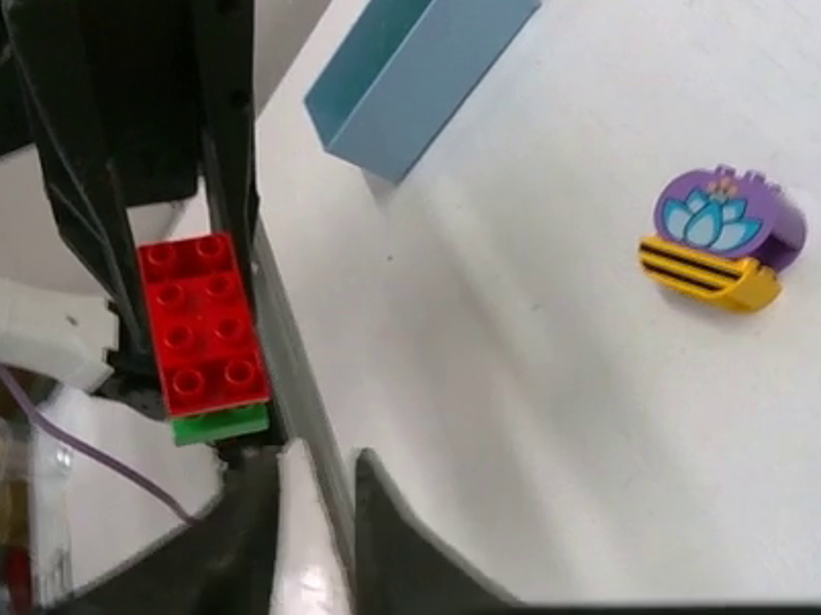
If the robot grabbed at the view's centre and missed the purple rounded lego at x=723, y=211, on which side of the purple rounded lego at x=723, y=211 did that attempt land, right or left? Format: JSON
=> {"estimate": "left"}
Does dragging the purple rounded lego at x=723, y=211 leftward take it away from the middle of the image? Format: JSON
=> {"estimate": "no"}
